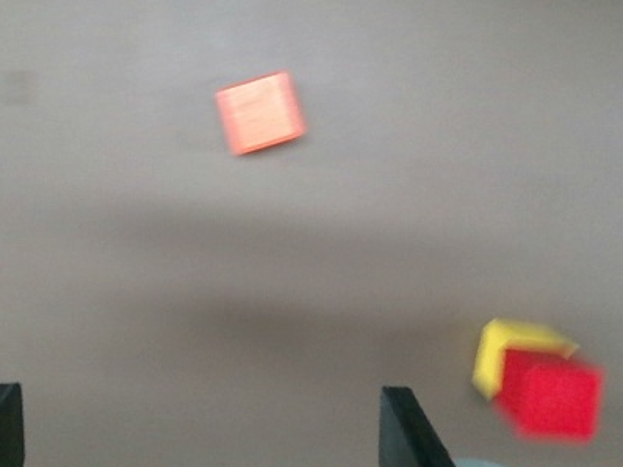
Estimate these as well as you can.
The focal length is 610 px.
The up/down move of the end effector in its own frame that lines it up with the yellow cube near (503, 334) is 10 cm down.
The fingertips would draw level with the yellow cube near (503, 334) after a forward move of 31 cm.
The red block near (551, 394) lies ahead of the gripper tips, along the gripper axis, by 23 cm.
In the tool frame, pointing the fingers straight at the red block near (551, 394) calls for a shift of 22 cm right and 11 cm down.
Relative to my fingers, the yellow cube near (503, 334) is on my right.
